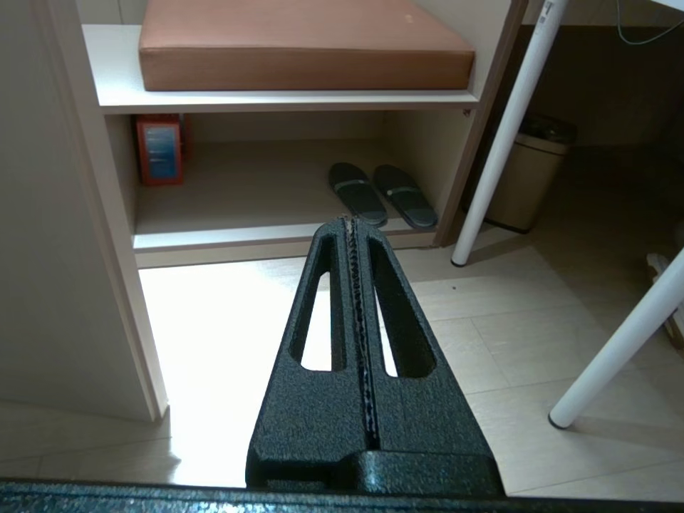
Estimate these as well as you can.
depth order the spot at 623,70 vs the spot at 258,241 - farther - The spot at 623,70.
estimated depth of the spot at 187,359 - 94.1 cm.
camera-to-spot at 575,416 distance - 91.0 cm.
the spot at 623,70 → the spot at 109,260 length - 189.6 cm.
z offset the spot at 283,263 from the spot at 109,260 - 60.4 cm.
